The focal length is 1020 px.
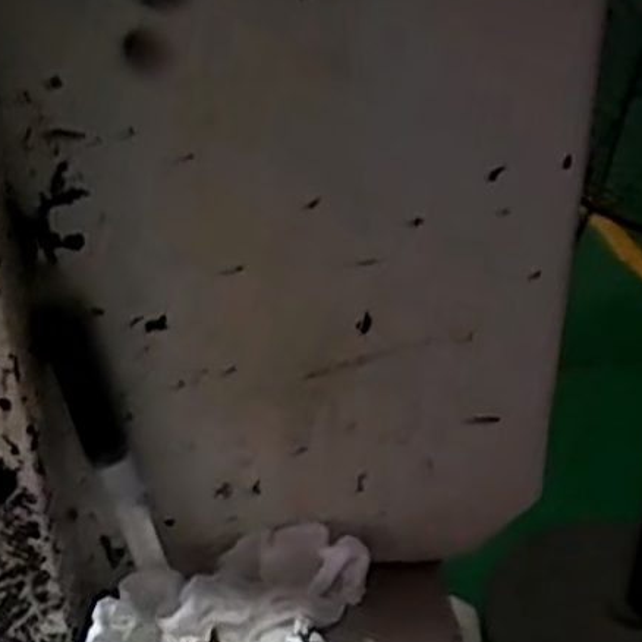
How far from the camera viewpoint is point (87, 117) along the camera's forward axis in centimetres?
33.0

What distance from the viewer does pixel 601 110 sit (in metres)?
0.848

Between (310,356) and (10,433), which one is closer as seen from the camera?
(10,433)

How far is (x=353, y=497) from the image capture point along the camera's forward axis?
1.379ft

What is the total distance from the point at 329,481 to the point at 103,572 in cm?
10.1

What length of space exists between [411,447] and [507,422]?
0.041 meters

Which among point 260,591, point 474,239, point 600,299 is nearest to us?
point 474,239

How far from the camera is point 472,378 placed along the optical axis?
0.398 meters

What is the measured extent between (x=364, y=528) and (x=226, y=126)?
0.183m

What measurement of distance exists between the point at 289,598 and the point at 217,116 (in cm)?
19.1

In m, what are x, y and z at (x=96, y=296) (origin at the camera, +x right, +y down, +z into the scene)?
(-0.078, -0.008, 0.362)

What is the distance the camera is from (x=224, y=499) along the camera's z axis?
0.412 meters

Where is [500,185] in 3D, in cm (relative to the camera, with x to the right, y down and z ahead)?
(6.3, -4.7, 35.7)

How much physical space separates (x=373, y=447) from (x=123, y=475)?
3.86 inches

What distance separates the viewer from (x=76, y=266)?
0.355 metres

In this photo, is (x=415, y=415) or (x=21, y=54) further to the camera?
(x=415, y=415)

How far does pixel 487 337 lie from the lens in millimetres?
388

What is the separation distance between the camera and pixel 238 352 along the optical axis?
14.90 inches

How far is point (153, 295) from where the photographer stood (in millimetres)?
364

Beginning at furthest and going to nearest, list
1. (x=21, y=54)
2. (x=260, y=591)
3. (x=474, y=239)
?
(x=260, y=591) > (x=474, y=239) > (x=21, y=54)

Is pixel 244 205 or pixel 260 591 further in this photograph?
pixel 260 591

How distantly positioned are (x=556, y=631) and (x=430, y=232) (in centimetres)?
97.7

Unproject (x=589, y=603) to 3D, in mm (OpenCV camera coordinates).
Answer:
(337, 353, 1238)
